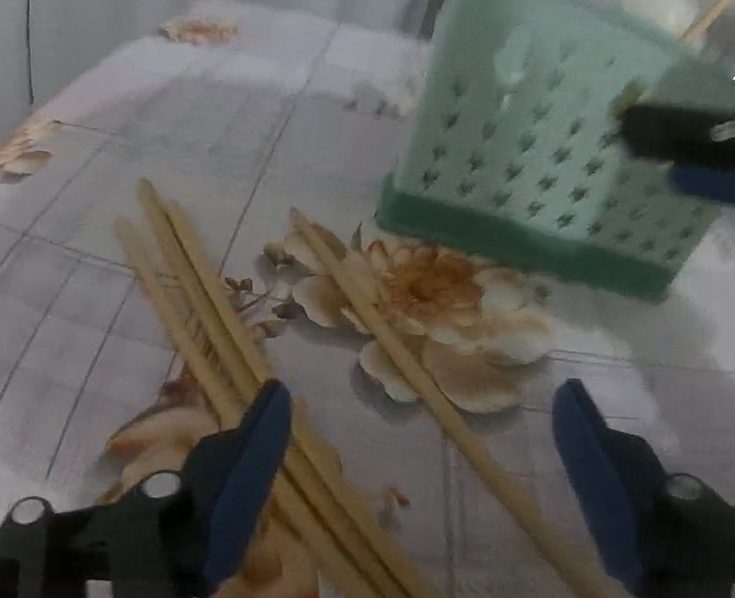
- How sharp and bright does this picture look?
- Rather dim and slightly blurry
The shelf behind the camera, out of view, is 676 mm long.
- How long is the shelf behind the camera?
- 676 mm
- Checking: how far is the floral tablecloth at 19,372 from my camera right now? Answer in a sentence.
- The depth is 141 millimeters.
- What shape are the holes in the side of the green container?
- The holes look like small stars or flowers.
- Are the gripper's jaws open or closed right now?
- Open
